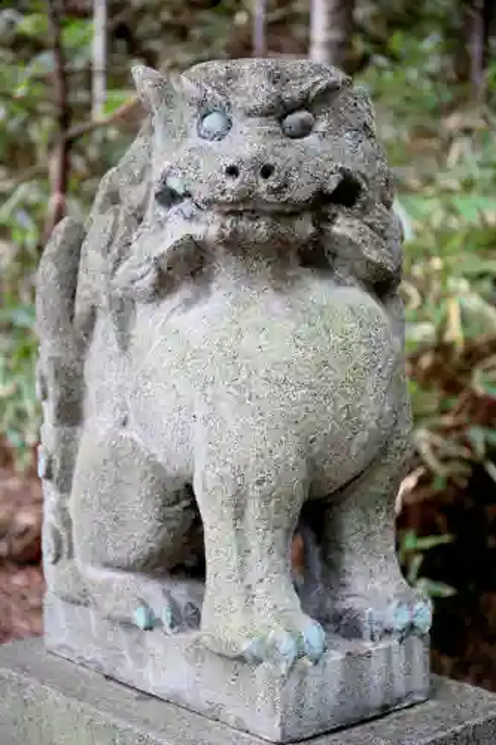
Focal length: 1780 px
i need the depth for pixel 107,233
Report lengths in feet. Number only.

7.5

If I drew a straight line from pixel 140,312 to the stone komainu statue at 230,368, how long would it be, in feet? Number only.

0.6

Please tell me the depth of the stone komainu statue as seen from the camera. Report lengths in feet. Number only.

6.9

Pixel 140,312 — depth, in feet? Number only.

7.4

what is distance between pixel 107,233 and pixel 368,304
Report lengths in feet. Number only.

1.2

